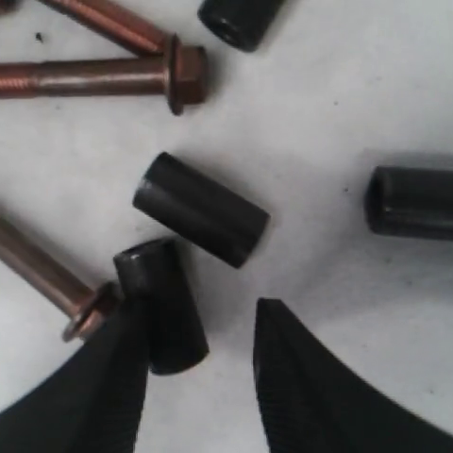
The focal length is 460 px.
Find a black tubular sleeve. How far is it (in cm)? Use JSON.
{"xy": [164, 306], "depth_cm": 12.0}
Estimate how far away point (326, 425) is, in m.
0.066
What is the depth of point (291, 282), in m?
0.137
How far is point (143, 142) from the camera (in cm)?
13.7
